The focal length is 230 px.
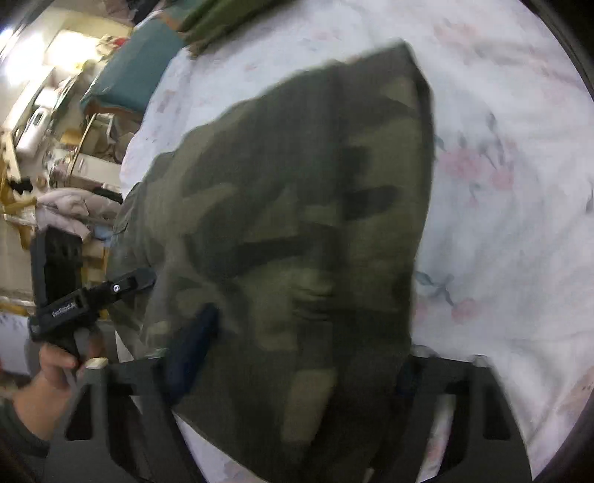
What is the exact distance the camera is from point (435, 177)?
0.322 feet

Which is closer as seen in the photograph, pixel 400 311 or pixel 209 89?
pixel 400 311

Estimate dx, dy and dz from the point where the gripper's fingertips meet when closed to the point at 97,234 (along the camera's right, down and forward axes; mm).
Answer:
(-1292, -124, 1021)

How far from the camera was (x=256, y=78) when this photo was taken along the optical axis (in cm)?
21.6

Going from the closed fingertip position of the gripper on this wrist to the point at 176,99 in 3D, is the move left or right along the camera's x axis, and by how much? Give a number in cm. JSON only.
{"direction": "left", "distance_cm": 23.5}

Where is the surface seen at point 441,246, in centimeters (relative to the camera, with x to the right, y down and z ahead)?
(7.4, 0.0, 9.3)

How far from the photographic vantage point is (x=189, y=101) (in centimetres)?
31.3

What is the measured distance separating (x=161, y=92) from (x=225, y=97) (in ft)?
1.094

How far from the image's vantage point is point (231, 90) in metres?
0.243

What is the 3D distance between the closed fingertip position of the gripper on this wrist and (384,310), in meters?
0.056

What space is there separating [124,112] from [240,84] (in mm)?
388

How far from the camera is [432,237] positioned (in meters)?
0.097

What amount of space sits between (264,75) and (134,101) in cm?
42.1

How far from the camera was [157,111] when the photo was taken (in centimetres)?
39.3

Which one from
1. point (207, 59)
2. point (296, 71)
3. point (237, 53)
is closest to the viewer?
point (296, 71)

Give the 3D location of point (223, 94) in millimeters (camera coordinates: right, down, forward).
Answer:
(-89, -209, 252)

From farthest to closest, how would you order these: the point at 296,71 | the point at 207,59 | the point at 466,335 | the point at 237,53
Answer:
the point at 207,59 > the point at 237,53 > the point at 296,71 > the point at 466,335

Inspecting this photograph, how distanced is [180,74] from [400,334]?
1.994ft

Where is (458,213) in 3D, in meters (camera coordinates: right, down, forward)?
(0.084, -0.017, 0.089)

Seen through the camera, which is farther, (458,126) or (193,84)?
(193,84)

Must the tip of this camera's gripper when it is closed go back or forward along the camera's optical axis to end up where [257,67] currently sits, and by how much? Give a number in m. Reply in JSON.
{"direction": "forward", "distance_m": 0.092}

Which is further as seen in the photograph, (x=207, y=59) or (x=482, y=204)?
(x=207, y=59)

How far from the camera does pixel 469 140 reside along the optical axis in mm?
85

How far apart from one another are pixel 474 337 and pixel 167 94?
62.3cm

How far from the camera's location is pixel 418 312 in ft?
0.313

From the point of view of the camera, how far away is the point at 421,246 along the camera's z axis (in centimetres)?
10.0
